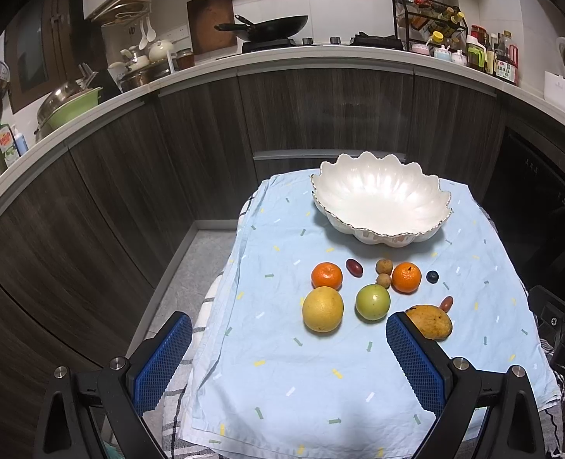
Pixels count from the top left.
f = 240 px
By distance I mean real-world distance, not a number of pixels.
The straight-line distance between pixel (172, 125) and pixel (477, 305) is 1089mm.
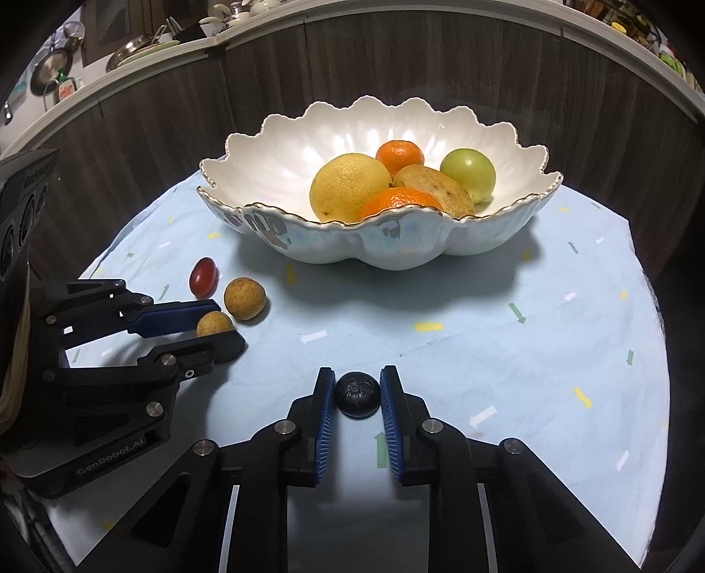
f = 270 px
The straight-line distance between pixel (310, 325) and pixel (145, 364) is 90mm.
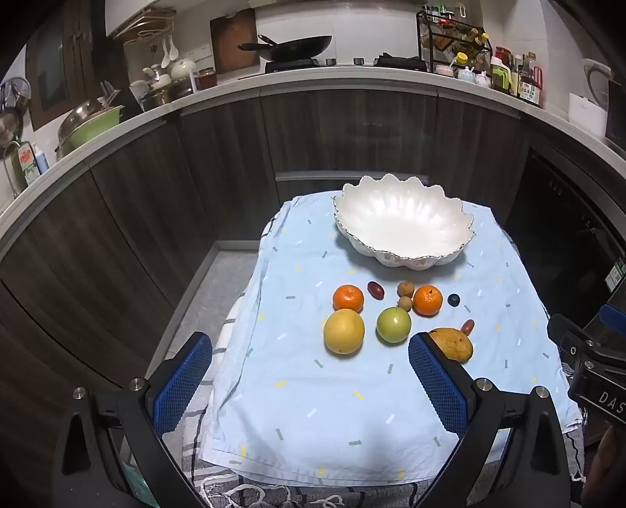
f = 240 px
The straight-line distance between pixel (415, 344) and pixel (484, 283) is 374mm.
